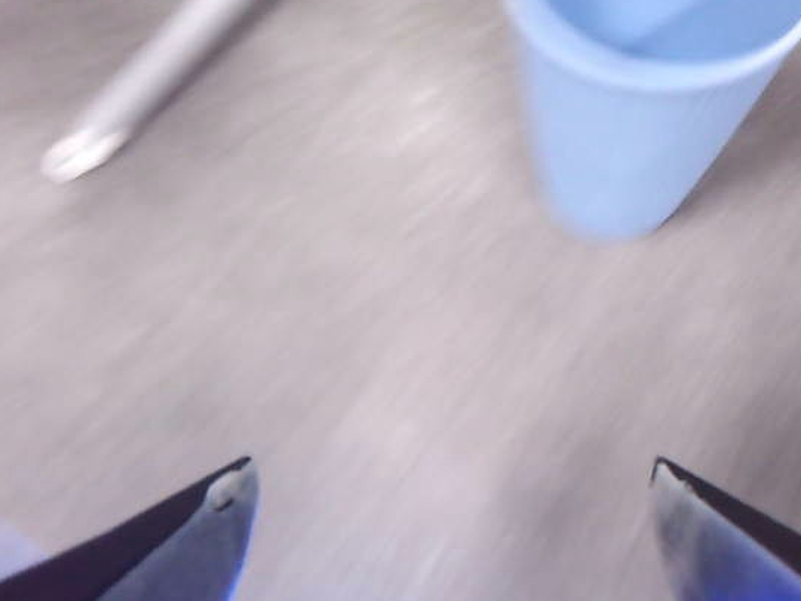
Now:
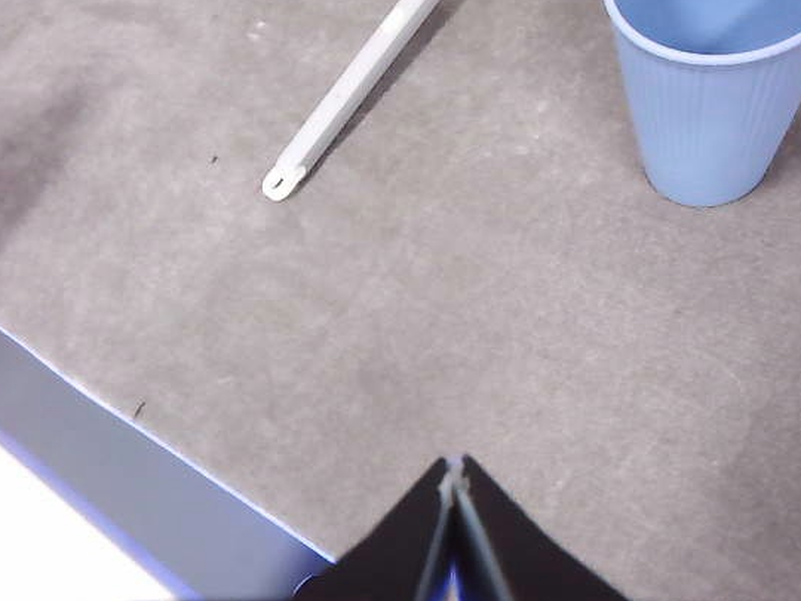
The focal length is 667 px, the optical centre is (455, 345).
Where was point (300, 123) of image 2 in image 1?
[103, 81]
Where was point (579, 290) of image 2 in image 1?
[458, 331]
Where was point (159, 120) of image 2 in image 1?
out of view
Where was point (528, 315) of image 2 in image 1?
[394, 359]
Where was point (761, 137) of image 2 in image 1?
[688, 170]
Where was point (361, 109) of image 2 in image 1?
[192, 70]
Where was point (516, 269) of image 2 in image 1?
[382, 298]
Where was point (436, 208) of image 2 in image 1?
[284, 210]
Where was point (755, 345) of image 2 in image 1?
[660, 414]
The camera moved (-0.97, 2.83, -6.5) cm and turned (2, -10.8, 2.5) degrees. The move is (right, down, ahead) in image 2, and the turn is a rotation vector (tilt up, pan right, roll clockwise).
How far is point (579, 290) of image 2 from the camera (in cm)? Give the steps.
In image 1: (458, 331)
Lens distortion: small
With the camera's turn undone = (458, 331) rotated by (-2, 10.8, -2.5) degrees = (585, 351)
Parallax in y = 351 − 290 = 61 px
Pixels from centre = 351 − 345 = 6 px
Depth = (focal length × move down − pixels from centre × move ahead) ÷ parallax = (667 × 2.83 − 6 × (-6.5)) ÷ 61 = (1887.61 − (-39)) ÷ 61 = 1926.61 ÷ 61 = 31.6 cm
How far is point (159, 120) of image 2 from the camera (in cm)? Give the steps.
In image 1: out of view, so can't triangulate
Depth ≈ 43.4 cm
